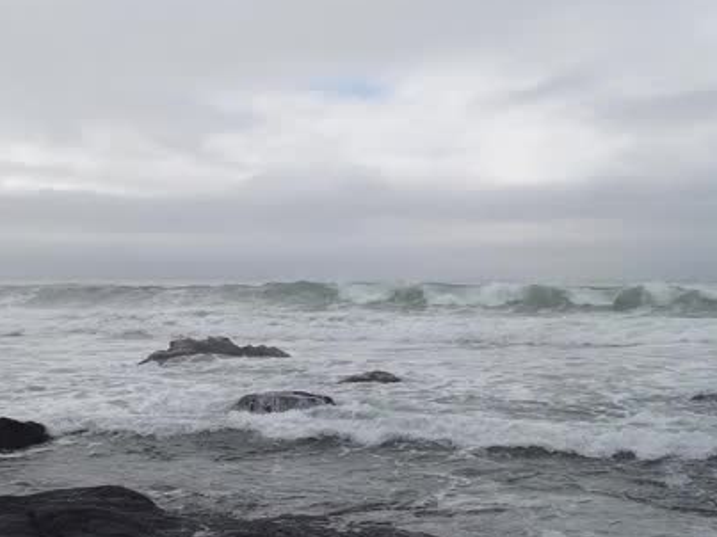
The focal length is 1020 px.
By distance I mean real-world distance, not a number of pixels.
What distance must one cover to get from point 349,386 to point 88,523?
1185 centimetres

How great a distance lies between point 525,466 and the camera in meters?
12.1

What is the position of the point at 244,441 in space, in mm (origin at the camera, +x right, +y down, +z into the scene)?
(-1617, 2461, 14035)

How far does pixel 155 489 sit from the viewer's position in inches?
430

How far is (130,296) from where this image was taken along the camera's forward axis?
6291cm

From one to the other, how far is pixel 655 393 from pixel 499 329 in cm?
1874

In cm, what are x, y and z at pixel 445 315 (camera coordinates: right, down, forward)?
(380, 226, 4581)

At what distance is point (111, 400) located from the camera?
17.7 meters

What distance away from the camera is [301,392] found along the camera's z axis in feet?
57.8

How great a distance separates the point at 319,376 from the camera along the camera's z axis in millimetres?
21661

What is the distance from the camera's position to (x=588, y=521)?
30.6 feet

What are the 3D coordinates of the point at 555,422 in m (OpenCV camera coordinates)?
(2.79, 2.25, 14.60)

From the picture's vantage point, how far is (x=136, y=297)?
203 feet

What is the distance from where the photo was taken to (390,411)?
15.8 m
